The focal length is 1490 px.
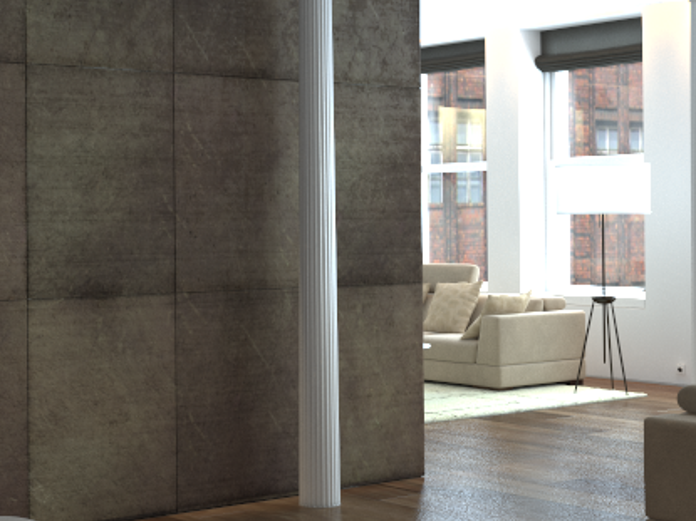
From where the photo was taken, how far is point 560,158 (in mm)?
13259

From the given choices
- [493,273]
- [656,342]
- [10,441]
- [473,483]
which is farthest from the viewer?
[493,273]

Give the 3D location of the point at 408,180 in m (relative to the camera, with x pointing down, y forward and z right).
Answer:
(-0.41, 7.65, 0.31)

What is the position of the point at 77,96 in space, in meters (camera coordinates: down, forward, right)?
(-0.71, 6.38, -1.17)

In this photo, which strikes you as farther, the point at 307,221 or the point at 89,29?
the point at 307,221

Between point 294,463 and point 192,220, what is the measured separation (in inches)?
51.6

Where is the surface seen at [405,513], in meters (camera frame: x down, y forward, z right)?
(1.14, 6.79, 0.25)

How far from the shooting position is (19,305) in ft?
20.4

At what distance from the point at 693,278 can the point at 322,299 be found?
2.91 metres

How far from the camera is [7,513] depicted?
620 centimetres

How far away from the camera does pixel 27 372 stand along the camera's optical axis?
6255 millimetres

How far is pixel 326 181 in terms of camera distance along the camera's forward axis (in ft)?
22.7

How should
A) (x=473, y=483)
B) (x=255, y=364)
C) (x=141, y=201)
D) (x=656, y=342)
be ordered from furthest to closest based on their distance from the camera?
(x=656, y=342), (x=473, y=483), (x=255, y=364), (x=141, y=201)

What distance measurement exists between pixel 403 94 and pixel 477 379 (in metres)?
4.36

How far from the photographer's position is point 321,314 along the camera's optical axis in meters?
6.90

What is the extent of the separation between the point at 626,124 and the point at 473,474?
5656 mm

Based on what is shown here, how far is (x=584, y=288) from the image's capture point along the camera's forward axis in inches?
514

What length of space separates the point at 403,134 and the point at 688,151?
4.79 meters

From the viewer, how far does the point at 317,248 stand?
690 cm

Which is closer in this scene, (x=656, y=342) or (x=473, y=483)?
(x=473, y=483)

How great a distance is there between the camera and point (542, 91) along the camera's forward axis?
13327 mm

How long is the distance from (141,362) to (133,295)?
30 centimetres

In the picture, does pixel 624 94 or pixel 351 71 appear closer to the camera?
pixel 351 71
